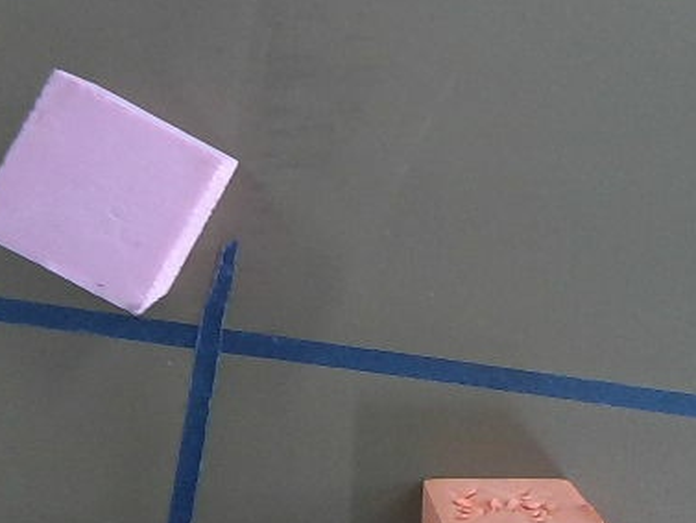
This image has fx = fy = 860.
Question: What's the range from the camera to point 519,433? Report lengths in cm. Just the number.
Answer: 35.9

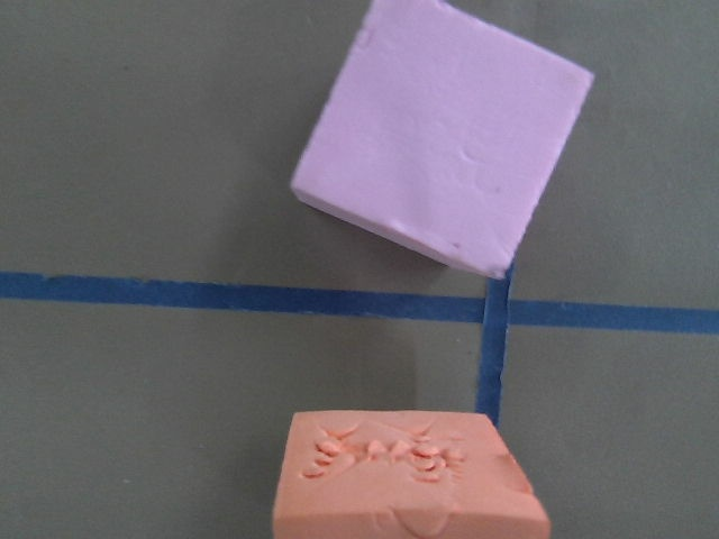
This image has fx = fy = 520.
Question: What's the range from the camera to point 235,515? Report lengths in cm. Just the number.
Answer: 19.6

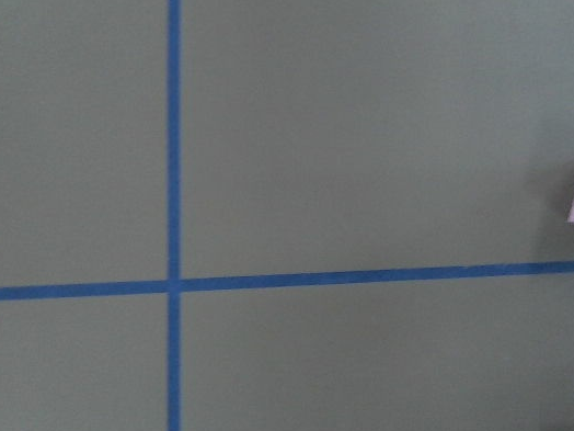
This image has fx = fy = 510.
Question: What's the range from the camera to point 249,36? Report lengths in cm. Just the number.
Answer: 40.4

